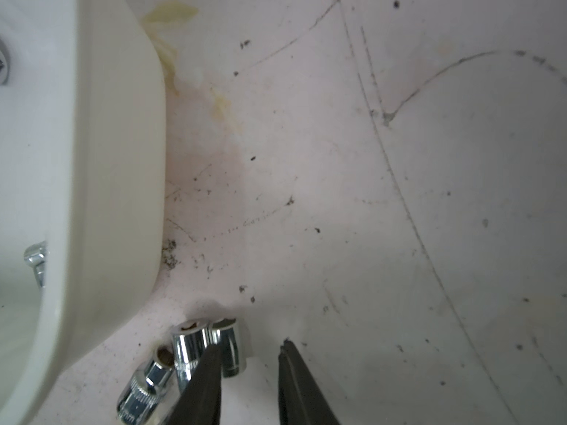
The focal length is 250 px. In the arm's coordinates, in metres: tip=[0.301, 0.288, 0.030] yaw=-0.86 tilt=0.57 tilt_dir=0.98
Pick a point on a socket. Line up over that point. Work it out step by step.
Socket: at (227, 349)
Spot straight below the gripper: (254, 339)
Gap right in the image ≈ -0.010 m
Gap up in the image ≈ -0.001 m
Image right, in the arm's axes = (cos(yaw), sin(yaw)) = (cos(-0.86), sin(-0.86)) = (0.652, -0.758)
Image up, in the arm's axes = (-sin(yaw), cos(yaw)) = (0.758, 0.652)
Move = gap right · image right + gap up · image up = -0.010 · (0.652, -0.758) + (-0.001) · (0.758, 0.652) = (-0.007, 0.007) m
Goal = tip + move = (0.301, 0.288) + (-0.007, 0.007) = (0.294, 0.295) m
Distance to move = √((-0.007)² + 0.007²) = 0.010 m
Lined up before the move (within 0.02 m)? 0.010 < 0.02, so yes
